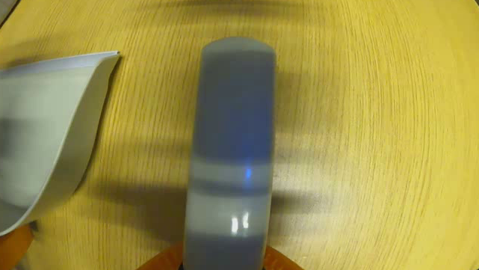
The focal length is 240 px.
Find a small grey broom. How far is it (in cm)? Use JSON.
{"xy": [230, 155], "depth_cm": 9.3}
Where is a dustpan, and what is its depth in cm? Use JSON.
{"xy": [27, 140], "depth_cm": 16.8}
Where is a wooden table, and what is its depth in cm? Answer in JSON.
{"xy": [398, 117], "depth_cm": 13.8}
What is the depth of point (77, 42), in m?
0.17
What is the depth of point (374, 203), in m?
0.14
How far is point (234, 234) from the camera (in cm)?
9.2
